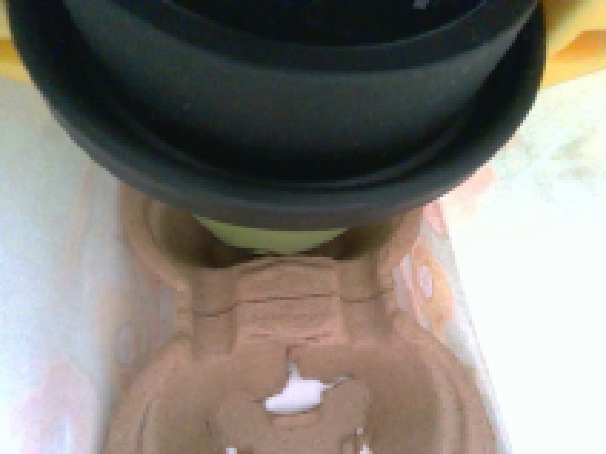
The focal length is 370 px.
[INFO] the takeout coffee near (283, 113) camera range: 5.0 cm
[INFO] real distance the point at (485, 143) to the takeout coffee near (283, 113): 3.7 cm
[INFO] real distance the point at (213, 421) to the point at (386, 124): 13.1 cm
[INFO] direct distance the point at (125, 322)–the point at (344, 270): 9.1 cm
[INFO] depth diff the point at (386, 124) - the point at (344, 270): -8.6 cm
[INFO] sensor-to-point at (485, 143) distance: 6.4 cm
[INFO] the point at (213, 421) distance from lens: 14.0 cm
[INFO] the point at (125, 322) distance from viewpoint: 15.0 cm
